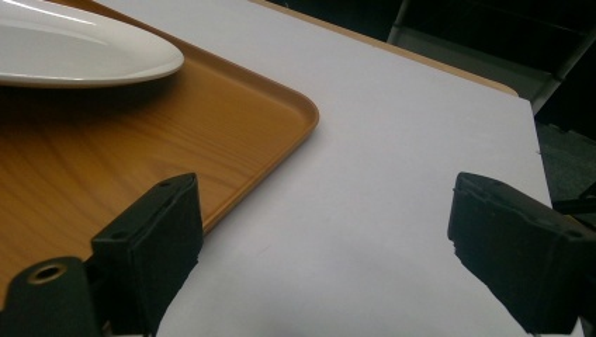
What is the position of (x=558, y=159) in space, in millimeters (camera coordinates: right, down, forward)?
(1440, -49, 1670)

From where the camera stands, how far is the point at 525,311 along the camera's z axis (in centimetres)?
7.1

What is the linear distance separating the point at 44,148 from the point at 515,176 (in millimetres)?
344

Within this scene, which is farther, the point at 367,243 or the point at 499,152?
the point at 499,152

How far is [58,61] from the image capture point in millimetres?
242

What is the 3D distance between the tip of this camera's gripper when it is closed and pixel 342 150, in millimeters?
130

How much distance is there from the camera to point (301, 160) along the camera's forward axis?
219mm

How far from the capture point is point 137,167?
0.183 meters

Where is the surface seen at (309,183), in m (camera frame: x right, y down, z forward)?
(0.008, 0.010, 0.204)

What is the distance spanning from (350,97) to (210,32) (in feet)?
0.609

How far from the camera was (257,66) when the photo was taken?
31.6cm

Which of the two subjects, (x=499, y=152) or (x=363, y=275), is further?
(x=499, y=152)

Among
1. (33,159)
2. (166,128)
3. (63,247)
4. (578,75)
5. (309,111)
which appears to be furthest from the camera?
(578,75)

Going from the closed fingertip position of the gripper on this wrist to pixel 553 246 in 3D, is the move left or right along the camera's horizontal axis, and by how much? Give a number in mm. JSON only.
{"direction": "right", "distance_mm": 45}

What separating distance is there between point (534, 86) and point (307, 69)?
160.5cm

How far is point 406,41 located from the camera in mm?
1615

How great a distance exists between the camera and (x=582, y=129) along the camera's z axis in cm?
165.8

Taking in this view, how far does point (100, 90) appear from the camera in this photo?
0.756ft

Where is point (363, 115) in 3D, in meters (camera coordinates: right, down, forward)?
(0.061, -0.048, 0.282)

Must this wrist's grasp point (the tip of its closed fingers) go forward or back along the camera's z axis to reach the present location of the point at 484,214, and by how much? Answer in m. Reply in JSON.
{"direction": "back", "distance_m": 0.031}

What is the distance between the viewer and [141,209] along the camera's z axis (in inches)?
2.71

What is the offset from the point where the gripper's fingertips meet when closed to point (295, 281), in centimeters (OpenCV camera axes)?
(-1.0, 5.0, 4.0)

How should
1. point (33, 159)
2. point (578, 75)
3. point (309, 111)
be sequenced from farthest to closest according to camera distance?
point (578, 75), point (309, 111), point (33, 159)

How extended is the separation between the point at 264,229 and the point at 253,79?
0.486 ft

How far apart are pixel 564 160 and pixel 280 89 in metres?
2.041

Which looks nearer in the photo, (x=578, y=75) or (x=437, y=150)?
(x=437, y=150)
